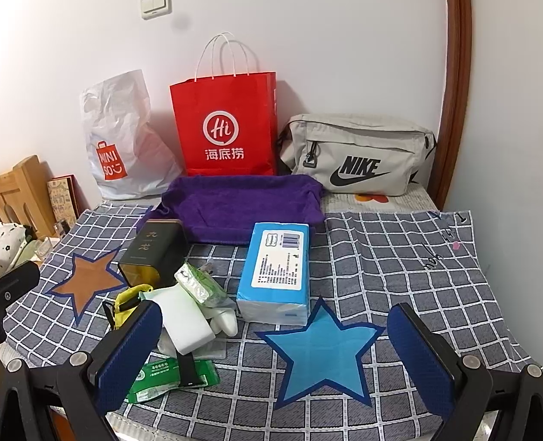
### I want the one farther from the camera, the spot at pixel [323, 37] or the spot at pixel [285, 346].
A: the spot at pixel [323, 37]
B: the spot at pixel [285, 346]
A

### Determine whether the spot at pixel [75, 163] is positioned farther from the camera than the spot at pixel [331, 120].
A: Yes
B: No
A

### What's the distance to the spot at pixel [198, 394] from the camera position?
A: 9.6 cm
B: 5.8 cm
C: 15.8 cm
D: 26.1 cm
D

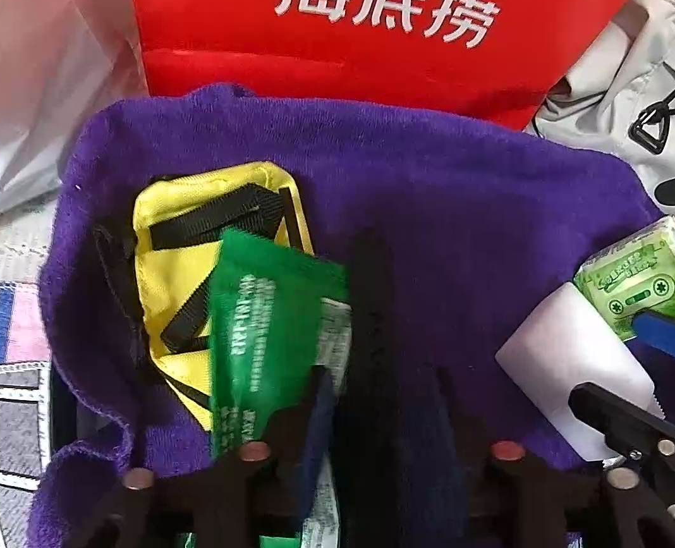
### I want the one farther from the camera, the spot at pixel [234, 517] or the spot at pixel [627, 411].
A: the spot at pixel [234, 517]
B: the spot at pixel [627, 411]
B

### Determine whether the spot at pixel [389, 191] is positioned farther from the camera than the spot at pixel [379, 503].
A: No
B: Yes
B

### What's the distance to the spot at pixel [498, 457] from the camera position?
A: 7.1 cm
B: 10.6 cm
A

